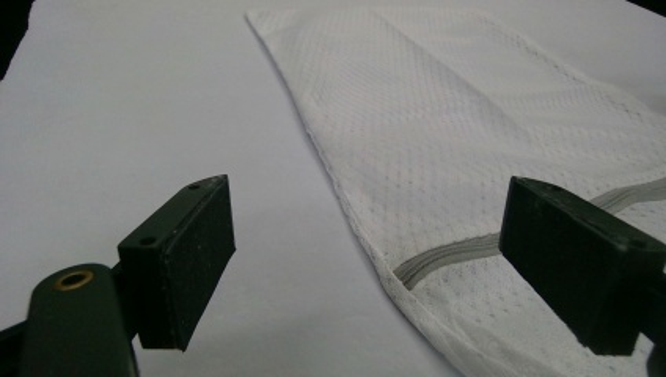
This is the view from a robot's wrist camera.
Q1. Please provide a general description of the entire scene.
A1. A white mesh fabric item with a grey zipper lies flat on a plain, pale surface. The two dark jaws of a gripper are visible in the foreground, one on each side of the image. Small dark areas appear at the upper corners of the view.

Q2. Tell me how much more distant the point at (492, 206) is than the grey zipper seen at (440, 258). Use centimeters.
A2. Around 2.8 cm

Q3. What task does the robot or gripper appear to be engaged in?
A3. The gripper appears to be positioned to grasp or manipulate an item lying on the surface.

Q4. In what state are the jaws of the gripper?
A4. Open, with nothing held

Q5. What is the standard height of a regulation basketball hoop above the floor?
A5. 10 feet (about 3.05 metres)

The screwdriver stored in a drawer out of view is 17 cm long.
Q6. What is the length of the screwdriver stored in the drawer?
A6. The screwdriver is 17 cm long.

